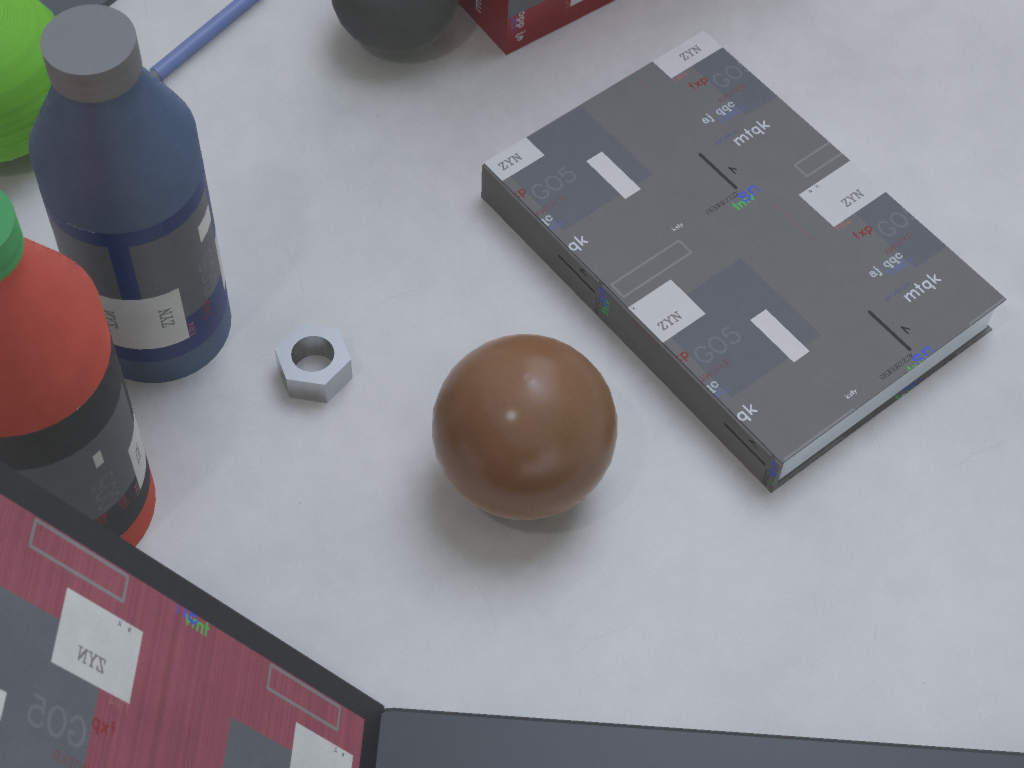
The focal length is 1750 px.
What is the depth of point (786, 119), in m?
0.725
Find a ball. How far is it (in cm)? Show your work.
Pixel: (524, 427)
Edge pixels: (432, 427), (617, 427)
Span in pixels = 617 − 432 = 185 px
Actual span ≈ 6.5 cm
Distance = focal length × actual span ÷ span in pixels = 1750 × 6.5 ÷ 185 = 61.5 cm
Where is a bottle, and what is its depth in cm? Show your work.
Pixel: (130, 195)
Edge pixels: (48, 217), (204, 169)
Span in pixels = √((204 − 48)² + (217 − 169)²) = 163 px
Actual span ≈ 5.5 cm
Distance = focal length × actual span ÷ span in pixels = 1750 × 5.5 ÷ 163 = 59.0 cm
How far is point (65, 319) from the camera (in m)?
0.530
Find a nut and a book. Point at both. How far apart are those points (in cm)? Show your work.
Nut: at (311, 345), depth ≈ 67.6 cm
Book: at (739, 256), depth ≈ 68.6 cm
Offset in the image plane ≈ 17.0 cm
Depth offset = 68.6 − 67.6 = 1.0 cm
Straight-line distance = √(offset in the image plane² + depth offset²) = √(17.0² + 1.0²) = 17.0 cm
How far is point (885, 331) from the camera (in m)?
0.670
